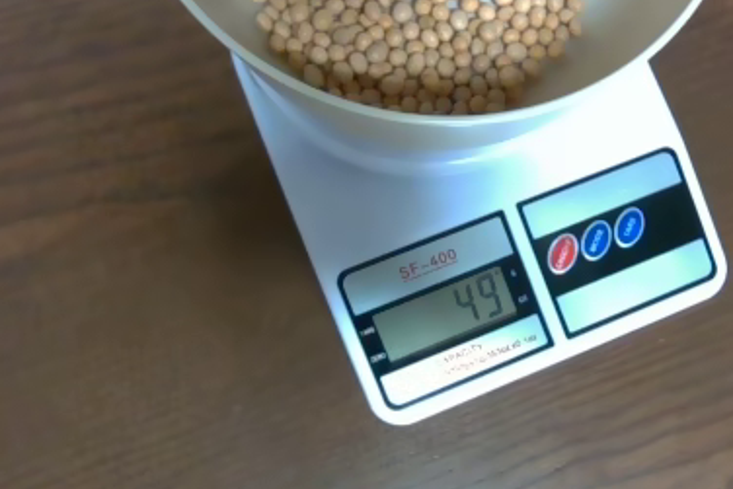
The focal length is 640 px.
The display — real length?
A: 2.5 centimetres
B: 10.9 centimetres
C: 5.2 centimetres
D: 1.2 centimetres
C
